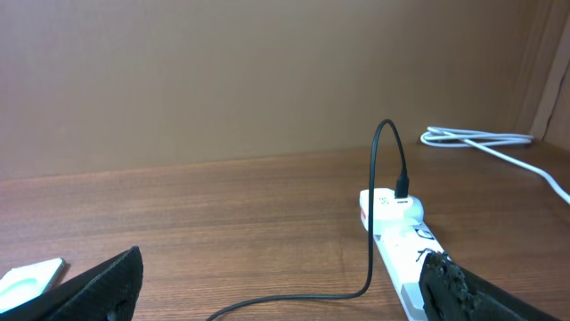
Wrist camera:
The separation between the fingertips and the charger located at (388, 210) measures twenty-seven centimetres.
